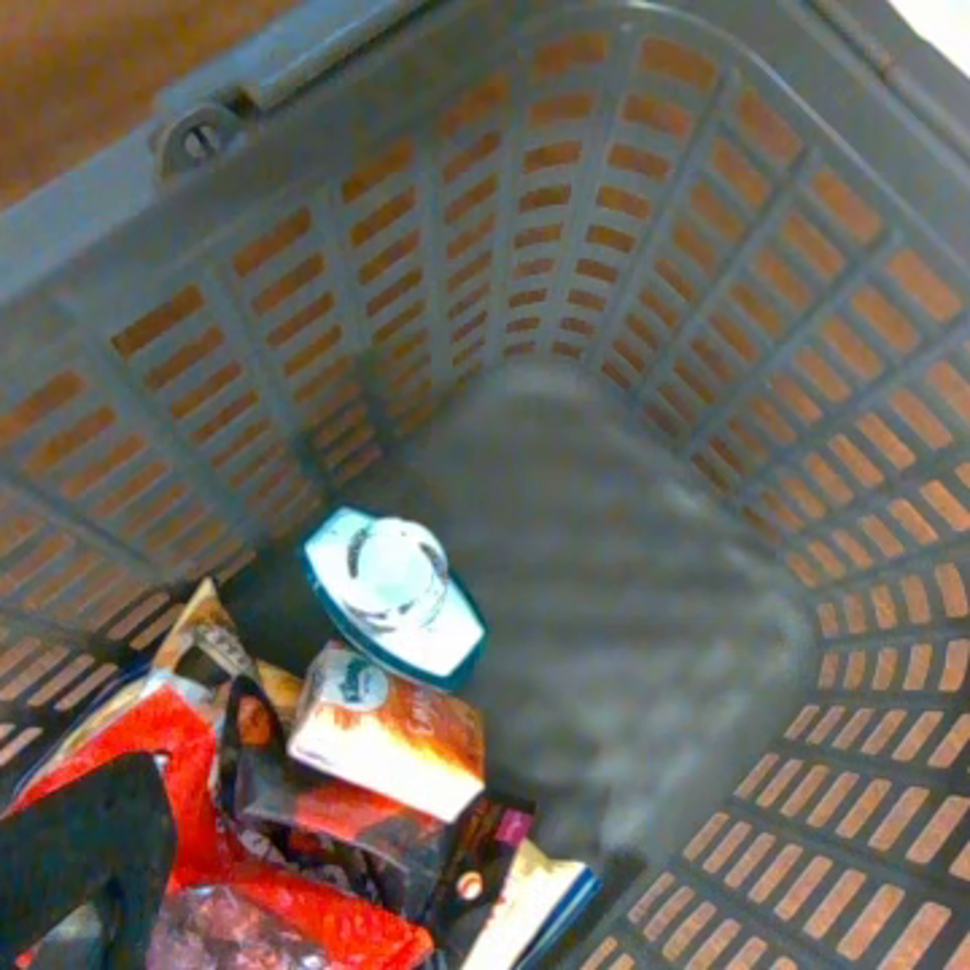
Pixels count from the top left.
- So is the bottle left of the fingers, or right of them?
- left
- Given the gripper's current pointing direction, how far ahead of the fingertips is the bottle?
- 138 mm
